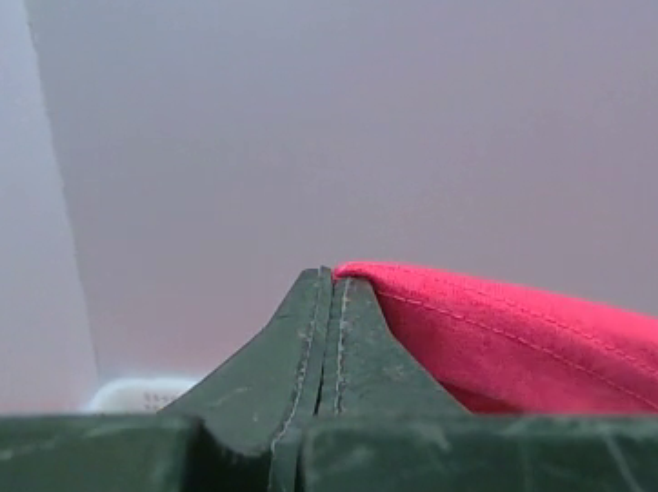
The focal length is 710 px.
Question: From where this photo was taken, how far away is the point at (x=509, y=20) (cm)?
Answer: 58 cm, roughly.

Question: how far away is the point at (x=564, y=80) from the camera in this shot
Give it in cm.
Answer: Approximately 60 cm.

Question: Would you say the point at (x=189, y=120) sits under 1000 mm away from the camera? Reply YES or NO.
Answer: YES.

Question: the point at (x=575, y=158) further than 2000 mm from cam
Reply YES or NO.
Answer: NO.

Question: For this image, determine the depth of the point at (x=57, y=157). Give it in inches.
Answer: 27 in.

